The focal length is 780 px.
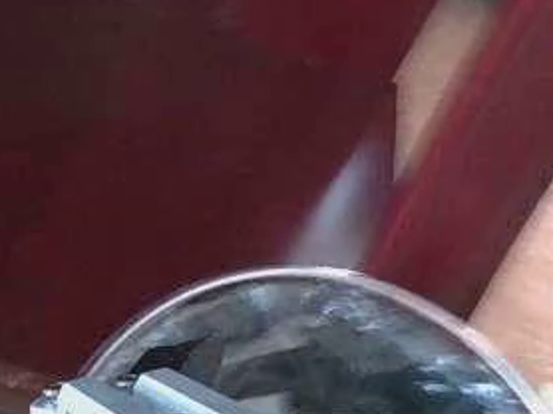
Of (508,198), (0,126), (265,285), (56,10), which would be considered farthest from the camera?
(56,10)

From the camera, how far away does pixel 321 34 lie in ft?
2.575

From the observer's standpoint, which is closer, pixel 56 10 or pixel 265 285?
pixel 265 285

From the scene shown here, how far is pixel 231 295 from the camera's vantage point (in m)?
0.338

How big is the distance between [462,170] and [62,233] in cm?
30.1

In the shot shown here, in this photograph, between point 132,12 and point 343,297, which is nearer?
point 343,297

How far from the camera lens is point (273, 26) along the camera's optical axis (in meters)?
0.783

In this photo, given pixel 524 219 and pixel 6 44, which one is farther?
pixel 6 44

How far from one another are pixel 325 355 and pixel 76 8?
48.5 cm

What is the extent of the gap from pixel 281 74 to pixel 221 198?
191 millimetres

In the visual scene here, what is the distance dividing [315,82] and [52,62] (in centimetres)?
25.6

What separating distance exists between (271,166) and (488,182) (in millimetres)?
307

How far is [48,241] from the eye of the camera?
0.564m

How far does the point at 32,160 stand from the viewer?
0.606 m

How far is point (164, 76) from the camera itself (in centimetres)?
71.8

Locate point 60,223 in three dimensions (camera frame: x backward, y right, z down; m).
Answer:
(-0.577, -0.151, 0.011)

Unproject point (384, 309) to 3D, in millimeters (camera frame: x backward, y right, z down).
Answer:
(-359, 51, 47)

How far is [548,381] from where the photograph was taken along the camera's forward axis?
741mm

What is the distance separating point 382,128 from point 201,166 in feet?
0.707

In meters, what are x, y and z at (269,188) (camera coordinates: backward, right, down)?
(-0.673, -0.005, -0.017)

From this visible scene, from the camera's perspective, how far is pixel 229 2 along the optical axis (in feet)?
2.530

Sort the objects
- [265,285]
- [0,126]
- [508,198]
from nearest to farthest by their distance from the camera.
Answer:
[265,285] < [508,198] < [0,126]

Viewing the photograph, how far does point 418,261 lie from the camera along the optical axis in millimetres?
438
